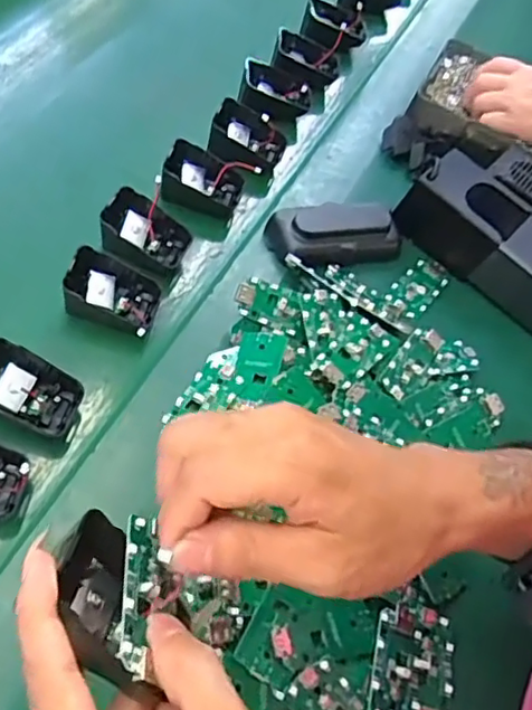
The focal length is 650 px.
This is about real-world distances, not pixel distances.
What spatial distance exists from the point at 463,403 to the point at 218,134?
0.29 m

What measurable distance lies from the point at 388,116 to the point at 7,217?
1.254 feet

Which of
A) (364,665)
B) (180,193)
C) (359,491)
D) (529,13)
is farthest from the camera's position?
(529,13)

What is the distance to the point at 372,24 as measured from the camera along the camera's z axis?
2.442 ft

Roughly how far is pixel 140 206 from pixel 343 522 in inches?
12.80

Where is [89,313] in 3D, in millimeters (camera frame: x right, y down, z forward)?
(-128, -30, 453)

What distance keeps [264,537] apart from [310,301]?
24.4 cm

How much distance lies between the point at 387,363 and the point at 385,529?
23.1 cm

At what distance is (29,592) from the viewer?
8.61 inches

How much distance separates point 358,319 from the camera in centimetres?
48.2

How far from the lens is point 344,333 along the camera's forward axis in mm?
472

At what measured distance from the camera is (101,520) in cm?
25.7

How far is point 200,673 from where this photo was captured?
23.2 centimetres

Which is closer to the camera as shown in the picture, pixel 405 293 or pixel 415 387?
pixel 415 387

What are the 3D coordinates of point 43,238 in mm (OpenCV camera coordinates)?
(-206, -107, 569)

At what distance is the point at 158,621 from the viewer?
254mm

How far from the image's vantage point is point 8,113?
1.817 feet

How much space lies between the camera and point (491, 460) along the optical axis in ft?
1.07

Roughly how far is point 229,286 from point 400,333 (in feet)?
0.43

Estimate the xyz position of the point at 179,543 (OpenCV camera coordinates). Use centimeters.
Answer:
(-3.5, 7.2, 25.2)

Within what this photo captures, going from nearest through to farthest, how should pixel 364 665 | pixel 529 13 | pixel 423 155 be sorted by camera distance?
pixel 364 665 < pixel 423 155 < pixel 529 13

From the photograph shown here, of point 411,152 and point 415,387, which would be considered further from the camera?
point 411,152

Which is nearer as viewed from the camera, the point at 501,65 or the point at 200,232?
the point at 200,232
